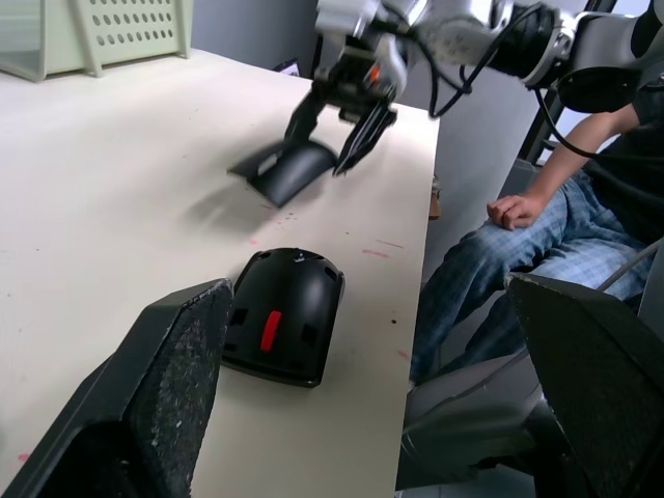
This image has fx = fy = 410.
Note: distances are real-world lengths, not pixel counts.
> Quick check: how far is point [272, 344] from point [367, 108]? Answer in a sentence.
The direct distance between point [272, 344] and point [367, 108] works out to 234 mm.
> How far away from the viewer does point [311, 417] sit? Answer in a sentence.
From the look of it, point [311, 417] is 199 mm from the camera.
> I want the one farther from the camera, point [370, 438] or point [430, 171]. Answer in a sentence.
Of point [370, 438] and point [430, 171], the more remote from the camera is point [430, 171].
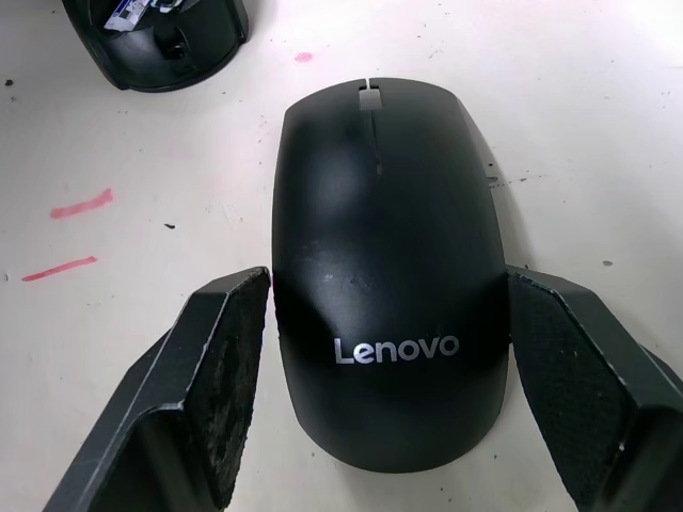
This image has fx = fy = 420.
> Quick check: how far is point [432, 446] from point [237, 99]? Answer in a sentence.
The direct distance between point [432, 446] and point [237, 99] works out to 137 mm.
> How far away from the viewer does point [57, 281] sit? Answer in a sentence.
From the look of it, point [57, 281] is 132 mm from the camera.
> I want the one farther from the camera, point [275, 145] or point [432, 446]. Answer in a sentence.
Of point [275, 145] and point [432, 446], the more remote from the camera is point [275, 145].
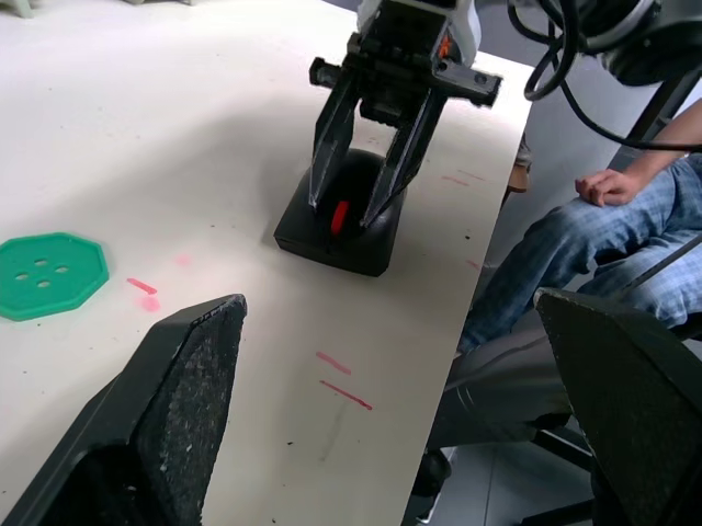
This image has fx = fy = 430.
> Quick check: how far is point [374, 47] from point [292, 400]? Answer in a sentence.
The direct distance between point [374, 47] and point [292, 400] works out to 168 mm.
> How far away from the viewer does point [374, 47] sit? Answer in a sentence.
From the look of it, point [374, 47] is 210 mm from the camera.
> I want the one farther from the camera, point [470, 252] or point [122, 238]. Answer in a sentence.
Of point [470, 252] and point [122, 238], the more remote from the camera is point [470, 252].
